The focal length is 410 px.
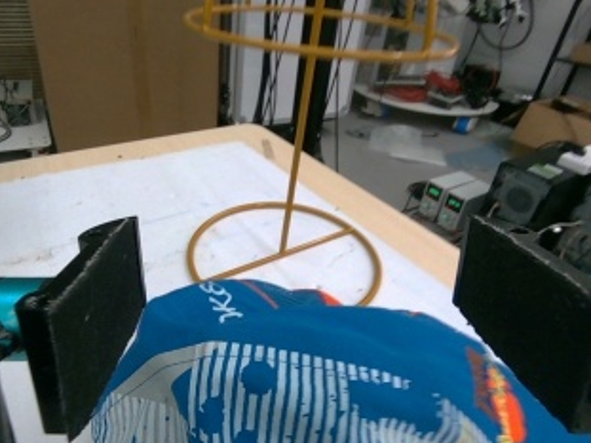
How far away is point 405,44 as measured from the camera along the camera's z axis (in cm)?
285.1

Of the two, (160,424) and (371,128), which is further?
(371,128)

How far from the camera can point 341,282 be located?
1.090 ft

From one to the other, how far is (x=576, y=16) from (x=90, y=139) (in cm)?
284.8

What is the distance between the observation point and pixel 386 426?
0.136 metres

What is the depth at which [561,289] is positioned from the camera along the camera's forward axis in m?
0.073

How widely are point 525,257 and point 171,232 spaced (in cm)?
31.6

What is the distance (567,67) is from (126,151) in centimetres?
308.8

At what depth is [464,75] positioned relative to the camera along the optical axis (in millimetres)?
2966

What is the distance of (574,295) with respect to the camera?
2.78 inches

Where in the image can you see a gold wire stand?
(297, 158)

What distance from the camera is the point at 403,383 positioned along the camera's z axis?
14.7cm

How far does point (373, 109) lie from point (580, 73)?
4.203 feet

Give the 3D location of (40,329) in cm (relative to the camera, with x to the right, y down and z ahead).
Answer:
(-3.8, 1.6, 5.9)

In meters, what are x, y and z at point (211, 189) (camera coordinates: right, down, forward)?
(-0.089, -0.034, 0.432)

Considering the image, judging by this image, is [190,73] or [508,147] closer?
[190,73]

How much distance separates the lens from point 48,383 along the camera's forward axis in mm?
62

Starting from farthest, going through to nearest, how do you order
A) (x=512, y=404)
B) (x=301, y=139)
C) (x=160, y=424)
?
(x=301, y=139) → (x=512, y=404) → (x=160, y=424)
